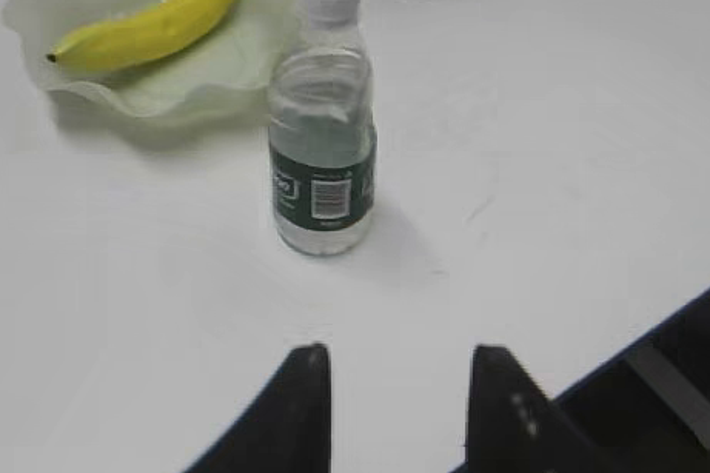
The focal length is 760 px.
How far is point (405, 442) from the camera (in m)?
0.37
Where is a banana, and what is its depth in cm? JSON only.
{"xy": [107, 46], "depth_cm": 50.7}
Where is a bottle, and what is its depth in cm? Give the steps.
Pixel: (322, 128)
Opposite edges: (271, 108), (370, 108)
Apparent span = 370 − 271 = 99 px
Actual span ≈ 4.9 cm
Depth = focal length × actual span / apparent span = 760 × 4.9 / 99 = 37.6 cm
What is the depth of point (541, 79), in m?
0.57
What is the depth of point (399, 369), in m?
0.40
